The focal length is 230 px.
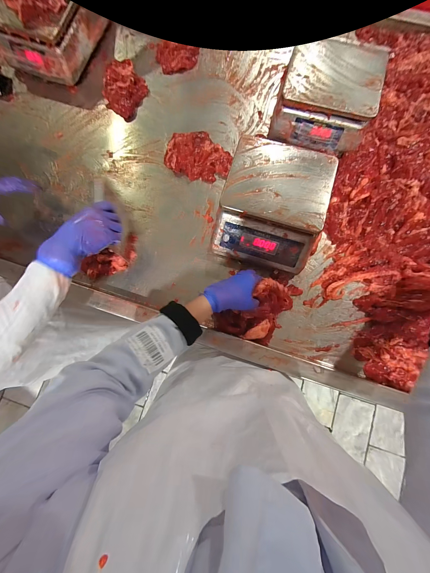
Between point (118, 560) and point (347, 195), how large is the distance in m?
0.712

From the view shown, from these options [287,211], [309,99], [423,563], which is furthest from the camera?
[309,99]

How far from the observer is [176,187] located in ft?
2.057

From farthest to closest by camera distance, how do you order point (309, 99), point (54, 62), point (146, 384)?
point (54, 62), point (309, 99), point (146, 384)

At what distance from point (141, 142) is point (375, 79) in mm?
599

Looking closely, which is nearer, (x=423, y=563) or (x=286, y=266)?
(x=423, y=563)

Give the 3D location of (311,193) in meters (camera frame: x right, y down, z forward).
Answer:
(0.205, -0.197, 0.490)

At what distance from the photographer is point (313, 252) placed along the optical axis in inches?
22.98

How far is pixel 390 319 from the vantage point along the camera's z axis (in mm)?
518

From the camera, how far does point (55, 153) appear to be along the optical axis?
0.651 meters

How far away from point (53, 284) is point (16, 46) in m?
0.740

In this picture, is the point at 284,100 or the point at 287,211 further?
the point at 284,100

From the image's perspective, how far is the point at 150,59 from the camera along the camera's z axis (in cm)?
68.4

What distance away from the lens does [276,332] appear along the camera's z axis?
540mm

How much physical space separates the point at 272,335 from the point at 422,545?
1.281 feet

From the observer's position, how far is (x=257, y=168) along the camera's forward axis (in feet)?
1.660

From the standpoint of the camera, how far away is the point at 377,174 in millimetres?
579

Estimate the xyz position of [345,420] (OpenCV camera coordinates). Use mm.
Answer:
(689, 704, 1218)

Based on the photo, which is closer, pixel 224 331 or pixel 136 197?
pixel 224 331

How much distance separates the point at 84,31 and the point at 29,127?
30.7 centimetres

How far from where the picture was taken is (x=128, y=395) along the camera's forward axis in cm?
32.1

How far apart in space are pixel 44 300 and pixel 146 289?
0.216 meters

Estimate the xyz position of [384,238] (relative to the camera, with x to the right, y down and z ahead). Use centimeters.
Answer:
(40.7, -11.5, 55.6)
